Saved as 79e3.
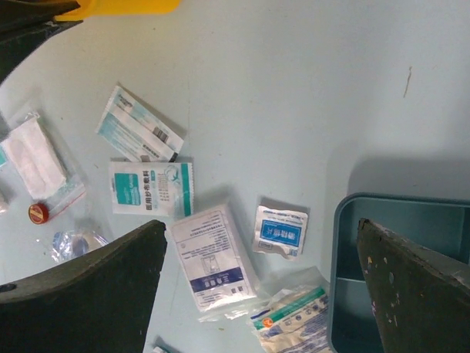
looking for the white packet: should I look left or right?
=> left
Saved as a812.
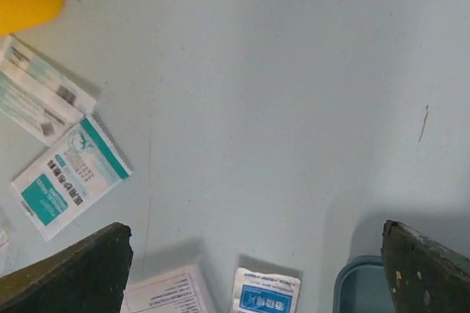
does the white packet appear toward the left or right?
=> left
